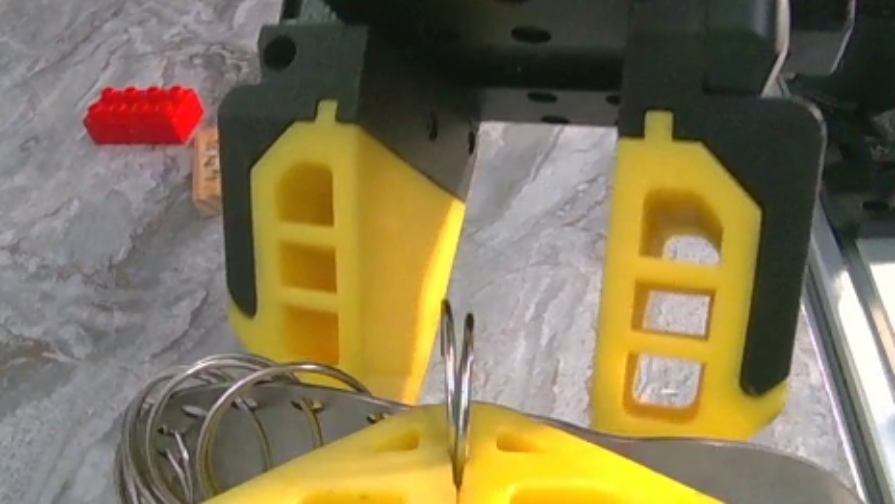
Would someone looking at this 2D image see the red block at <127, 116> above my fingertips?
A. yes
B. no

A

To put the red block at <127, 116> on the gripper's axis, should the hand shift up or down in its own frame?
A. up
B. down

B

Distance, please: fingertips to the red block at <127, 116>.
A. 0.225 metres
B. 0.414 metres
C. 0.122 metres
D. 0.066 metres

B

